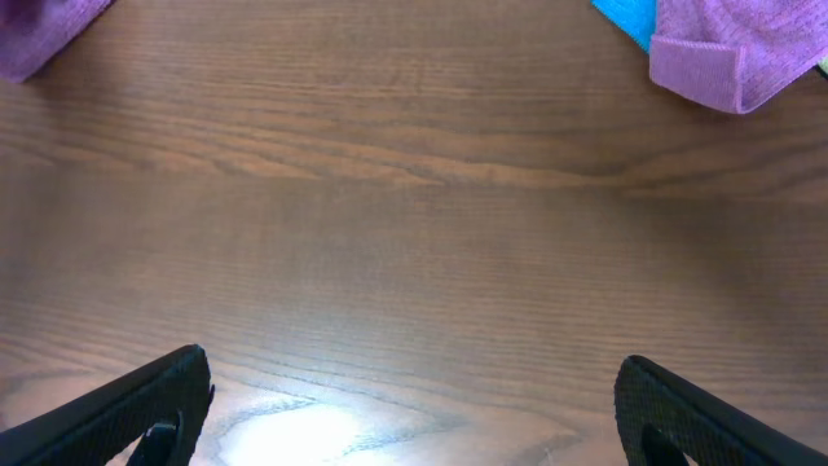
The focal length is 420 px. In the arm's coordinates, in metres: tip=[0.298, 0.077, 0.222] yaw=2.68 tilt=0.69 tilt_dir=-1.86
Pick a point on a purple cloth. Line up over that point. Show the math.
Purple cloth: pixel (734, 47)
Where the gripper would land: (454, 351)
Offset right in the image ≈ 0.207 m
Offset up in the image ≈ 0.214 m
Image right, in the arm's axes = (cos(yaw), sin(yaw)) = (cos(2.68), sin(2.68)) = (-0.895, 0.445)
Image up, in the arm's axes = (-sin(yaw), cos(yaw)) = (-0.445, -0.895)
Move = offset right · image right + offset up · image up = 0.207 · (-0.895, 0.445) + 0.214 · (-0.445, -0.895) = (-0.280, -0.099) m
Target = tip + move = (0.298, 0.077) + (-0.280, -0.099) = (0.018, -0.022) m
Distance to move = √((-0.280)² + (-0.099)²) = 0.297 m
Lined up already (within 0.02 m)? 0.297 ≥ 0.02, so no
